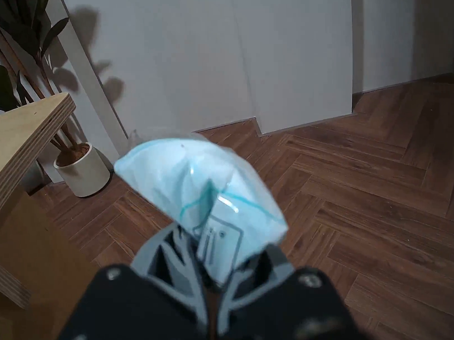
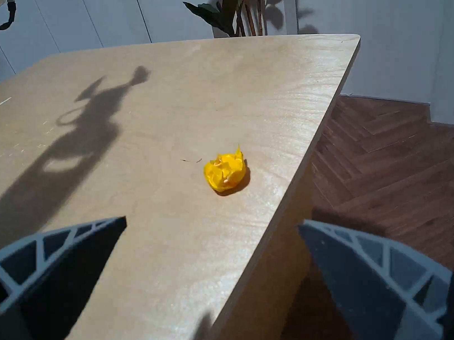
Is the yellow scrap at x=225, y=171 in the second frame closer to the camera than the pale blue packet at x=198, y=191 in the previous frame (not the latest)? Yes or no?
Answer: no
